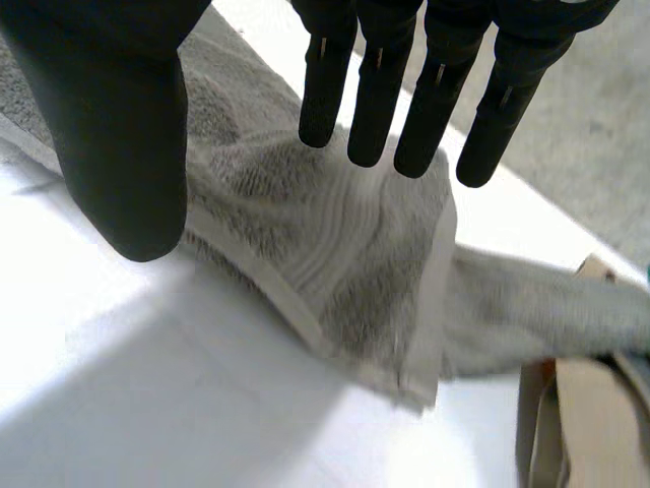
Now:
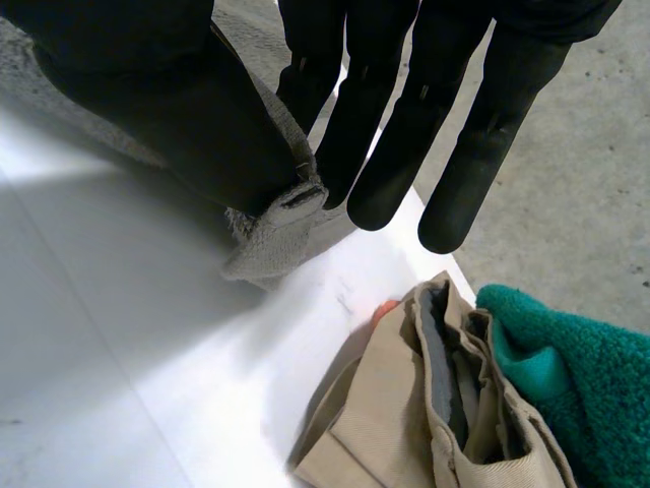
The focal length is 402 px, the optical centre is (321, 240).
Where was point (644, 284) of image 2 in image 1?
out of view
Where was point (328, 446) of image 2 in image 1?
out of view
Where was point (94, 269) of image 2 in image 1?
[285, 392]
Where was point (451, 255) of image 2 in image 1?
[580, 227]
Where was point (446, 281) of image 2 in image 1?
[607, 274]
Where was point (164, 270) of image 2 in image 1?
[337, 369]
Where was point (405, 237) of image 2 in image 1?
[527, 230]
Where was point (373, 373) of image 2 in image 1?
[580, 412]
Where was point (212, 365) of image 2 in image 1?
[414, 448]
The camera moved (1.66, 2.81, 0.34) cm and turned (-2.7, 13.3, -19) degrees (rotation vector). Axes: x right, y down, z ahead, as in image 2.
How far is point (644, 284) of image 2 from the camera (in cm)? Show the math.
Same point in image 1: out of view, so can't triangulate
Depth by eye ≈ 53.8 cm
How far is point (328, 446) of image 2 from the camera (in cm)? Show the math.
Same point in image 1: out of view, so can't triangulate
Depth by eye ≈ 16.3 cm
